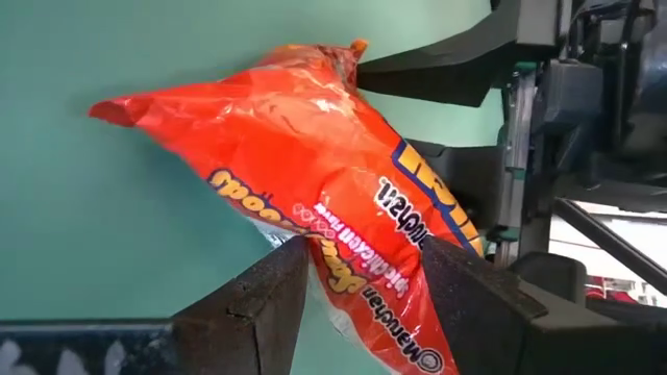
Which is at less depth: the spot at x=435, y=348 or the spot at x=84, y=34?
the spot at x=84, y=34
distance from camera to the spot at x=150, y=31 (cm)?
10.0 centimetres
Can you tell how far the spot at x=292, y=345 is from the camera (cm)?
8.5 centimetres
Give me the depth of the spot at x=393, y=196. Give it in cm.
10.4 centimetres
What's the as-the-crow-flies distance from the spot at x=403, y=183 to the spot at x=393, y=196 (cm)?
0.5 centimetres
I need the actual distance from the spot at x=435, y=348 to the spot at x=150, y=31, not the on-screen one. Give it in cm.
13.3 centimetres
